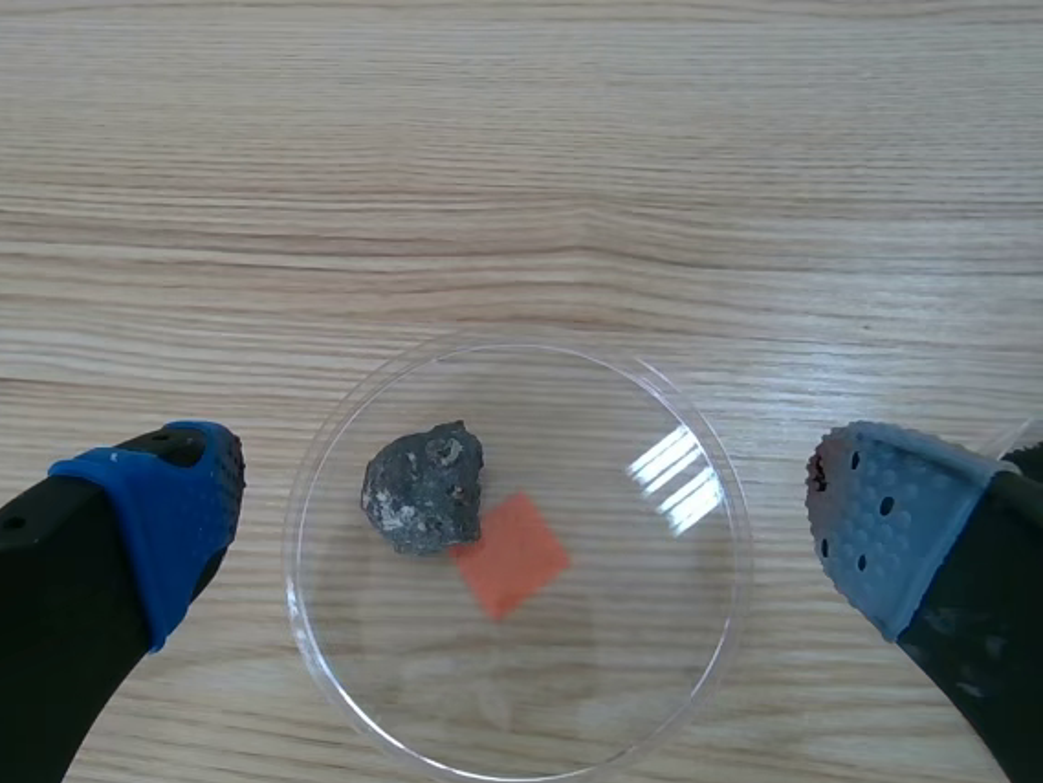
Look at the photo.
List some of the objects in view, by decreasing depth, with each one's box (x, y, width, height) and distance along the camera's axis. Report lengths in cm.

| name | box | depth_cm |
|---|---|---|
| orange paper square | [451, 491, 119, 129] | 15.2 |
| dark gray rock | [361, 422, 123, 134] | 15.1 |

